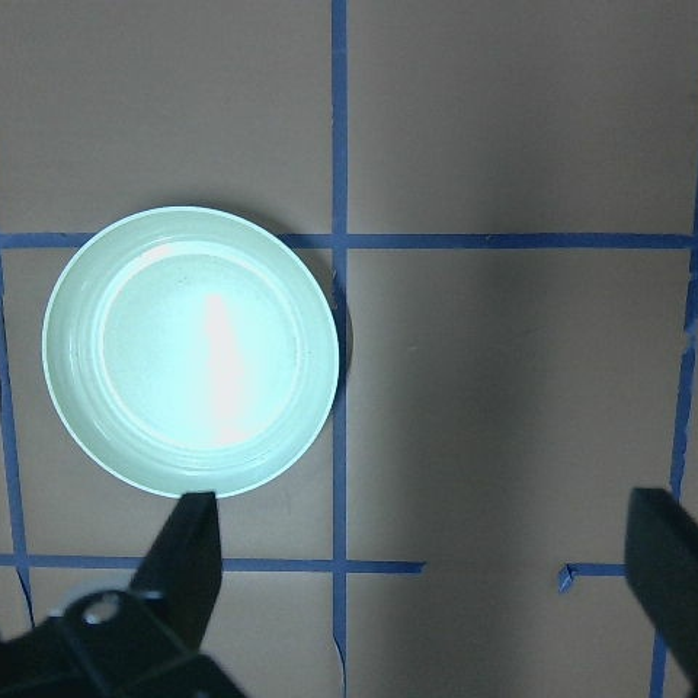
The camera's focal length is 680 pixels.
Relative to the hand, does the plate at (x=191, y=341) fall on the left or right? left
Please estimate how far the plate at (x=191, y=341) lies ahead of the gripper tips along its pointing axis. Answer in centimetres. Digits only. 30.7
